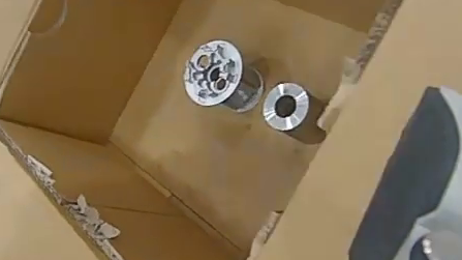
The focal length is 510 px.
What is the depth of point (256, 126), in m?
0.463
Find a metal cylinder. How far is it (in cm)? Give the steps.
Location: (218, 78)
Opposite edges: (194, 53), (251, 110)
Size in the image = √((251 − 194)² + (110 − 53)²) = 81 px
Physical size ≈ 7.3 cm
Depth = focal length × physical size / size in the image = 510 × 7.3 / 81 = 46.0 cm
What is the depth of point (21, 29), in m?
0.461
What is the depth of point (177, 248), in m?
0.390
